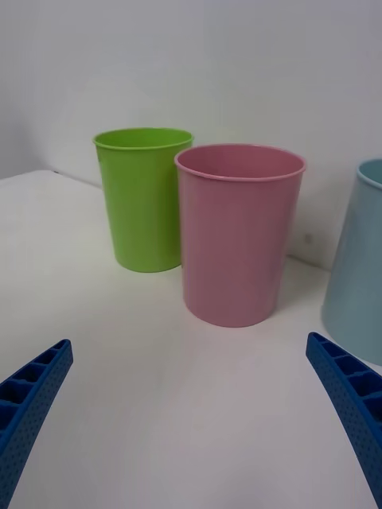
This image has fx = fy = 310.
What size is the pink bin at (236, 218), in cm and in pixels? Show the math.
True span ≈ 26.5 cm
Edge pixels: (240, 145), (240, 326)
Apparent span = 326 - 145 = 181 px
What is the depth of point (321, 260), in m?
0.567
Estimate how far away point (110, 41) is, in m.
0.678
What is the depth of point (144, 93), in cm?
67.5
